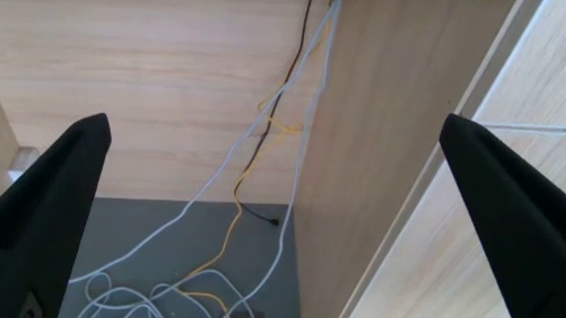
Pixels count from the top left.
The spot at (403, 272) is at a depth of 23.4 inches.
Ranking the spot at (490, 231) and the spot at (269, 118) by depth, the farther comes out as the spot at (269, 118).
The distance from the camera to the spot at (216, 103) is 39.6 inches.
Judging by eye, the spot at (306, 309) is 41.6 inches from the camera.
The actual distance between the spot at (454, 216) and the spot at (490, 231) is close to 16.4 inches.
